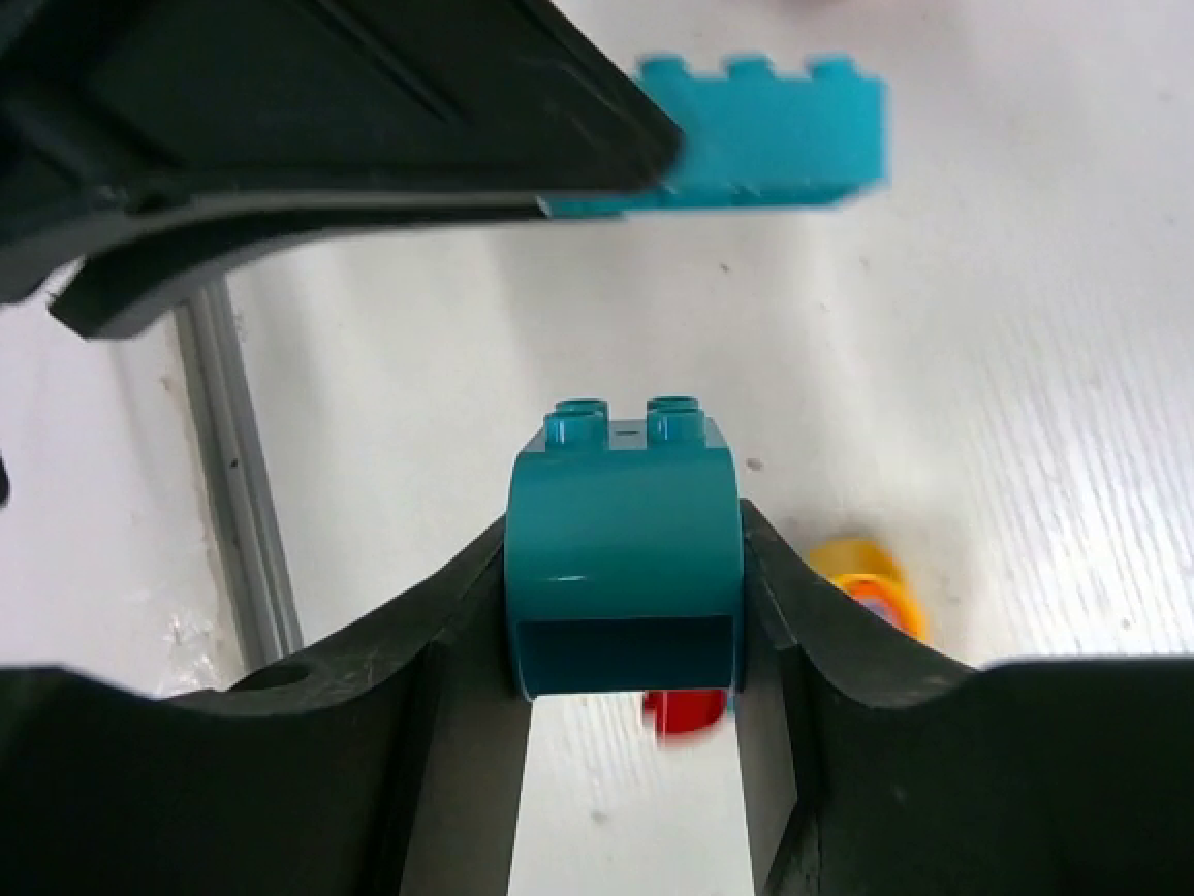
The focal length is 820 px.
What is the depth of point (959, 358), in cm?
26.6
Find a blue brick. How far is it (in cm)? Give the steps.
Pixel: (773, 139)
Opposite edges: (711, 77), (717, 207)
Size in pixels = sqrt((717 - 711)^2 + (207 - 77)^2) = 130 px
Real size: about 2.2 cm
Depth = focal length * real size / size in pixels = 820 * 2.2 / 130 = 13.9 cm
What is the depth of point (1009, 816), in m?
0.035
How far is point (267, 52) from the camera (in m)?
0.120
